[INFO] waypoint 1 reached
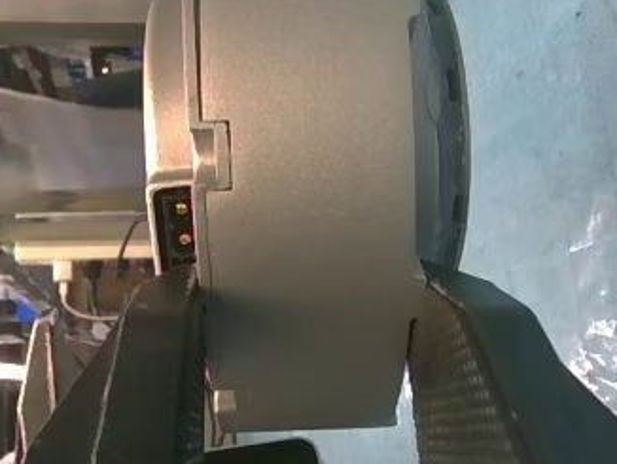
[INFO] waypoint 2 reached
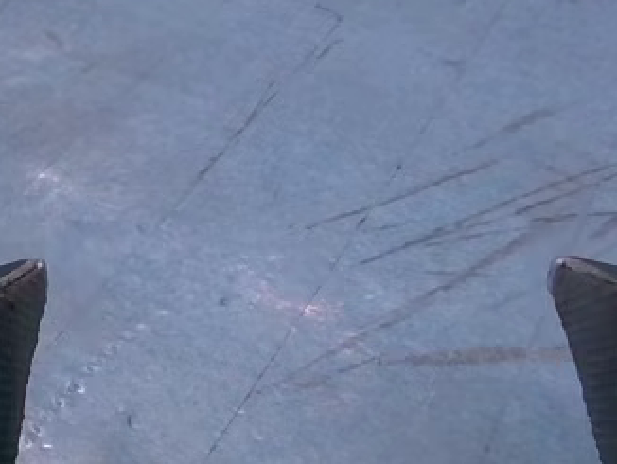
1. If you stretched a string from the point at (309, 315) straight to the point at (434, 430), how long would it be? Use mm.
30 mm.
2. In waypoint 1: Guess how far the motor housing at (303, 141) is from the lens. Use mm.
87 mm.
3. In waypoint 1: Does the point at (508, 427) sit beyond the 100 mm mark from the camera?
No.
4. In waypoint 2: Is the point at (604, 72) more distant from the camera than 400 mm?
No.
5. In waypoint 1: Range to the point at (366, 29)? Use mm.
90 mm.
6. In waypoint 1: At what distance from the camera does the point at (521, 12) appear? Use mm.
245 mm.
